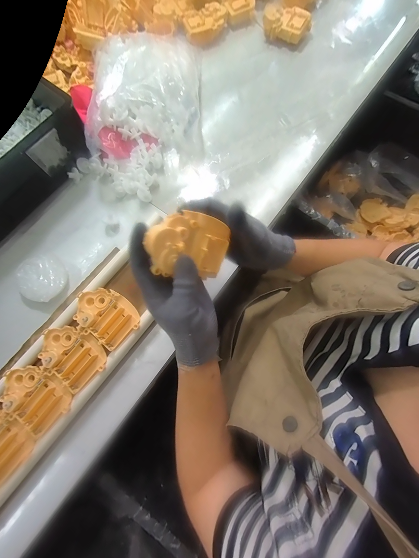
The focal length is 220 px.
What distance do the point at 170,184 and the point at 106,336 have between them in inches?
12.01

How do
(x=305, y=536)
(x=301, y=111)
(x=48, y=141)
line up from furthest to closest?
(x=301, y=111)
(x=48, y=141)
(x=305, y=536)

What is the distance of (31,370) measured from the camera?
327 mm

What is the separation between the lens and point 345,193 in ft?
2.43

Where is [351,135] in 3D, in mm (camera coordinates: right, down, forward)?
(423, -430, 657)

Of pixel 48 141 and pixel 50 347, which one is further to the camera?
pixel 48 141

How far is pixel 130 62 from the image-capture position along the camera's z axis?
1.280ft

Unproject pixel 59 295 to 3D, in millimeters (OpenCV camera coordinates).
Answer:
(-263, 29, 386)

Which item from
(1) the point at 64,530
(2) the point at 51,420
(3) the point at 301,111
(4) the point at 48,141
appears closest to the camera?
(2) the point at 51,420

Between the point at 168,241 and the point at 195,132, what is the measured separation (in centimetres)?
35.7

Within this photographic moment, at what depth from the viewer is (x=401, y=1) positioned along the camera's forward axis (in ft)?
1.72

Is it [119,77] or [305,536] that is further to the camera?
[119,77]

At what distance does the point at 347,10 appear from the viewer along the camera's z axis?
1.829 feet

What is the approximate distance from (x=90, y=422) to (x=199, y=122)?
0.58m

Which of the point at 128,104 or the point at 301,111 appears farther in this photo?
the point at 301,111

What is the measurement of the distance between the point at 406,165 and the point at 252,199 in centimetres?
59.4

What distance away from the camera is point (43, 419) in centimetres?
31.5

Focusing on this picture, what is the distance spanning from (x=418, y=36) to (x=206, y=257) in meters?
0.96

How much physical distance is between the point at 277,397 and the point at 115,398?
263 millimetres

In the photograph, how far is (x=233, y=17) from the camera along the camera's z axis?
0.52 m

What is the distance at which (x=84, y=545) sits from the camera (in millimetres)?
590

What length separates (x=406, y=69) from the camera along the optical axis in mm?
576

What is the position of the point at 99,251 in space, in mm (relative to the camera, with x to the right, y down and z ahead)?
(-204, -52, 407)
